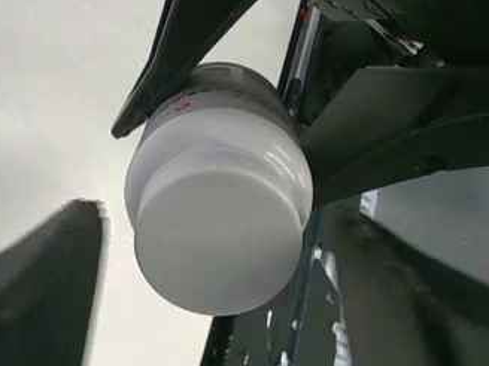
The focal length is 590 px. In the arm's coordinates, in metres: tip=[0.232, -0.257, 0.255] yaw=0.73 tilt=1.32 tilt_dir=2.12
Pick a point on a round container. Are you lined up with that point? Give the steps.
Round container: pixel (219, 192)
Going straight down, the gripper lands at: (216, 214)
Offset right in the picture ~ -0.012 m
Offset up in the picture ~ -0.001 m
Picture right, in the arm's axes = (cos(yaw), sin(yaw)) = (cos(0.73), sin(0.73)) = (0.745, 0.667)
Picture up, in the arm's axes = (-sin(yaw), cos(yaw)) = (-0.667, 0.745)
Move = offset right * picture right + offset up * picture up = -0.012 * (0.745, 0.667) + (-0.001) * (-0.667, 0.745) = (-0.008, -0.009) m
New position = tip + move = (0.232, -0.257) + (-0.008, -0.009) = (0.224, -0.266) m
Length of the move = sqrt((-0.008)**2 + (-0.009)**2) = 0.012 m
Lined up (within 0.02 m)? 0.012 < 0.02, so yes
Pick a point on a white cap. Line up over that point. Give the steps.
White cap: pixel (216, 225)
Going straight down, the gripper lands at: (216, 214)
Offset right in the picture ~ -0.009 m
Offset up in the picture ~ -0.008 m
Picture right, in the arm's axes = (cos(yaw), sin(yaw)) = (cos(0.73), sin(0.73)) = (0.745, 0.667)
Picture up, in the arm's axes = (-sin(yaw), cos(yaw)) = (-0.667, 0.745)
Move = offset right * picture right + offset up * picture up = -0.009 * (0.745, 0.667) + (-0.008) * (-0.667, 0.745) = (-0.001, -0.012) m
New position = tip + move = (0.232, -0.257) + (-0.001, -0.012) = (0.231, -0.269) m
Length of the move = sqrt((-0.001)**2 + (-0.012)**2) = 0.012 m
Lined up before moving (within 0.02 m)? 0.012 < 0.02, so yes
